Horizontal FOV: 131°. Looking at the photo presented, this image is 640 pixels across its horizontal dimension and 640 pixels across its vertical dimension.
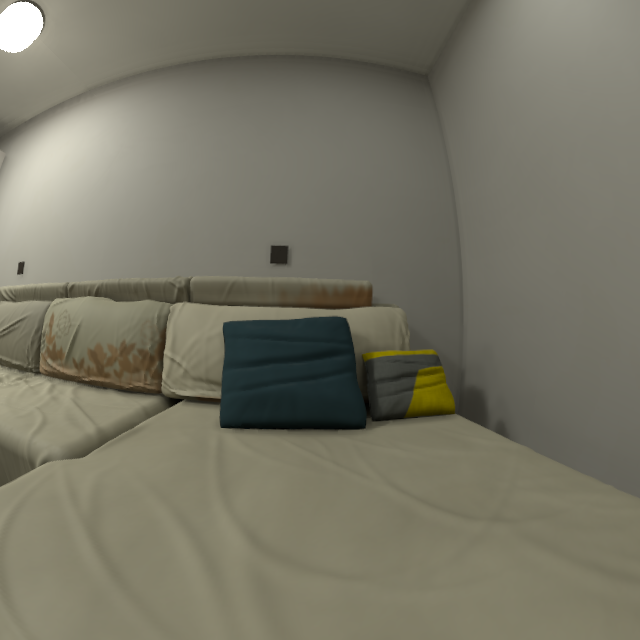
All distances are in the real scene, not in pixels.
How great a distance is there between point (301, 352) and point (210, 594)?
62.3cm

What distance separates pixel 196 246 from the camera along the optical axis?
133.6 cm

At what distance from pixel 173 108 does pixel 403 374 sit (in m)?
2.089

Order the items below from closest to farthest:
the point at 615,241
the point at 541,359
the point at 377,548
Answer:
the point at 377,548, the point at 615,241, the point at 541,359

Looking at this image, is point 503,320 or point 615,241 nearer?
point 615,241

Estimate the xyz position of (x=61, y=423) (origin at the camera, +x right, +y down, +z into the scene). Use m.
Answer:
(-0.651, 0.261, 0.459)

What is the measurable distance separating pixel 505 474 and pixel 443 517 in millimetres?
182

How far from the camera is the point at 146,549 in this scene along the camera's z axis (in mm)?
201

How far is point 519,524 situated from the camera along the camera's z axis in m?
0.232

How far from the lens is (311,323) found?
2.755 feet

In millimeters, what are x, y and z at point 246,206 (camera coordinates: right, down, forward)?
(-388, -600, 1367)

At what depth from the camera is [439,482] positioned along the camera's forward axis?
0.392 metres

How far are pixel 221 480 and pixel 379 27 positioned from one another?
7.967ft

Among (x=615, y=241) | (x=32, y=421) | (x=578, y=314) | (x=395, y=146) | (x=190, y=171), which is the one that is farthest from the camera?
(x=395, y=146)

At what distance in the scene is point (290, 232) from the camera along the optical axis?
1385mm

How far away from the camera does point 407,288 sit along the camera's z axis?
4.708 ft

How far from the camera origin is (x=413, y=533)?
10.70 inches

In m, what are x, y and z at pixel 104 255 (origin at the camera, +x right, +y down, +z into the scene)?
(-1.262, -0.378, 1.277)

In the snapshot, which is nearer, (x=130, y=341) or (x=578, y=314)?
(x=578, y=314)

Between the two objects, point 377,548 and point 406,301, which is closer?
point 377,548

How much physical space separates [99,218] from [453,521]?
203.9 cm

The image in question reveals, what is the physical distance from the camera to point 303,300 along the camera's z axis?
1.168 metres

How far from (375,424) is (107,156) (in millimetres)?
2184
